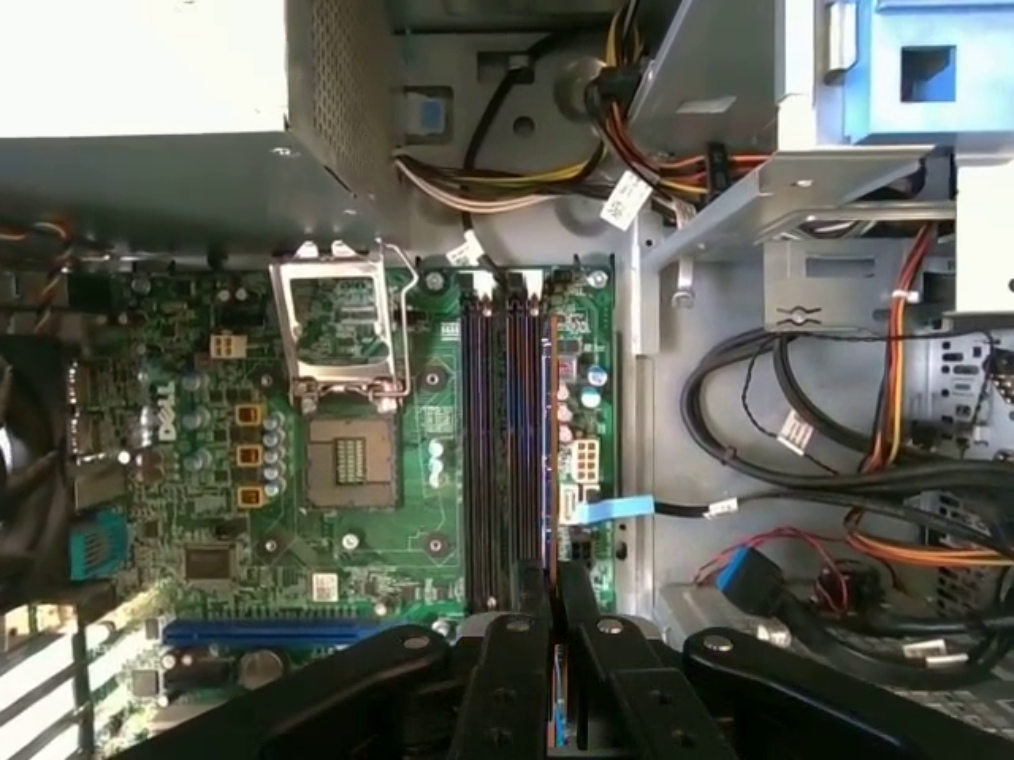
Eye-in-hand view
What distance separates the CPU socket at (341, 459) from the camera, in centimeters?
28.1
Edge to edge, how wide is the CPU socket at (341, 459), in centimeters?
4.0
